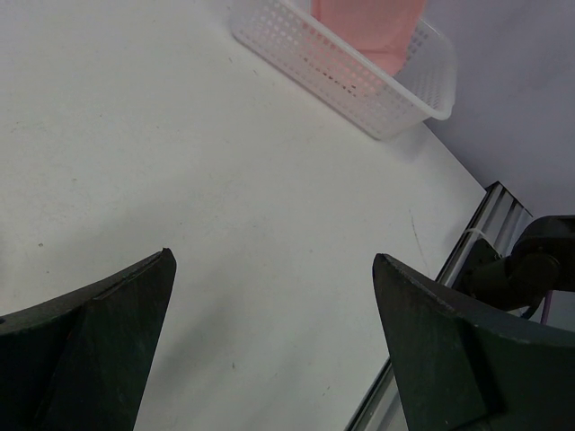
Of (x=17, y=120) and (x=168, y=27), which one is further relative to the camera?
(x=168, y=27)

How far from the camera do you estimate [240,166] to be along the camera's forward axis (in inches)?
15.65

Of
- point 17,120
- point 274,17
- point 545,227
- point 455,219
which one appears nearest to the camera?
point 17,120

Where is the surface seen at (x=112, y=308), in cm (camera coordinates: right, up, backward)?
(-4.9, -2.5, -9.8)

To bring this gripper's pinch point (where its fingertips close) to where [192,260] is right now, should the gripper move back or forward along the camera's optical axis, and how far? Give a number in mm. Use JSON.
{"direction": "forward", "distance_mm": 171}

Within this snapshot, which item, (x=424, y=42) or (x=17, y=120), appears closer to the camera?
(x=17, y=120)

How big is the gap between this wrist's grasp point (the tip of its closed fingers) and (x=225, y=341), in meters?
0.181

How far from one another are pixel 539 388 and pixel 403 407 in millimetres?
67

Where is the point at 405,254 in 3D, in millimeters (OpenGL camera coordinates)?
(155, -47, -454)

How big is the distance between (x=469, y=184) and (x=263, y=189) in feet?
1.361

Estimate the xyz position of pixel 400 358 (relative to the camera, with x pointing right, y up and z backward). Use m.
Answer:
(0.037, -0.046, -0.115)

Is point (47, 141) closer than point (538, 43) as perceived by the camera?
Yes

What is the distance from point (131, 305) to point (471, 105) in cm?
68.5

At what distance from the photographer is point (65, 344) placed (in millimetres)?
77

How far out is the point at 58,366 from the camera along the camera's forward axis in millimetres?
75

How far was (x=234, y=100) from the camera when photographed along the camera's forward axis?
443 mm

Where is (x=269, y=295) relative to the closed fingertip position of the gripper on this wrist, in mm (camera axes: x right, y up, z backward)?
(-10, -58, -190)

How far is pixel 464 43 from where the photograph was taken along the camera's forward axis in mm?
589

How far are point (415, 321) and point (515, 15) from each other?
0.632 meters

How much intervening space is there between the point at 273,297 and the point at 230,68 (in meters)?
0.311

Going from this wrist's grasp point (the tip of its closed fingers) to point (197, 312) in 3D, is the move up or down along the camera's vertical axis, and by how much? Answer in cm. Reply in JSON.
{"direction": "down", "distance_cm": 6.3}

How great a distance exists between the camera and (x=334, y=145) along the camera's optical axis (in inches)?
19.35

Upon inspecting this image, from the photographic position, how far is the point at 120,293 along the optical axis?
10.2cm

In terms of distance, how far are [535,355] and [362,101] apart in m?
0.478

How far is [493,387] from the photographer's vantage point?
63 millimetres

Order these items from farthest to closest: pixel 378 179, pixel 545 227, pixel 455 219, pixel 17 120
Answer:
pixel 455 219 > pixel 378 179 > pixel 545 227 > pixel 17 120

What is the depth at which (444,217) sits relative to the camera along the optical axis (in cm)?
53.4
